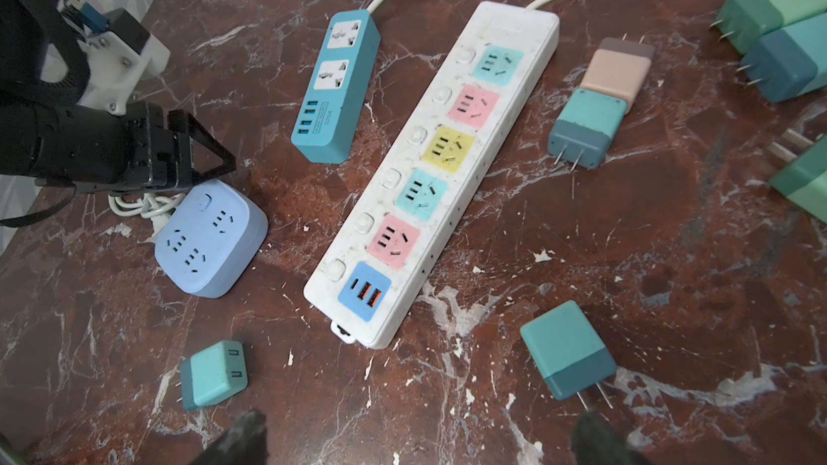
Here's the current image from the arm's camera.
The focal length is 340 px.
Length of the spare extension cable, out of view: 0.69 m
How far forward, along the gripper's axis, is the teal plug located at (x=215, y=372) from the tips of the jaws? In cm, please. 14.1 centimeters
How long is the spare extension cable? 0.69 m
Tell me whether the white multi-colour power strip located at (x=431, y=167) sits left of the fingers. no
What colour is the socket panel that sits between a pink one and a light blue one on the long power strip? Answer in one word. Yellow
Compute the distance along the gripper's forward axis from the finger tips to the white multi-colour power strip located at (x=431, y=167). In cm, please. 20.7 centimeters
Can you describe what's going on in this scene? Several power strips and plug adapters are spread out on a dark reddish-brown marbled surface. A long white strip with coloured socket panels lies in the middle, and a black gripper at the upper left is at the edge of a pale blue, rounded square socket block. Small two-tone plug adapters are scattered around, several of them on the right.
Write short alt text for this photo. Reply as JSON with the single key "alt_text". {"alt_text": "Power strips and small plug adapters spread over a dark red marbled surface, with a black gripper at the upper left"}
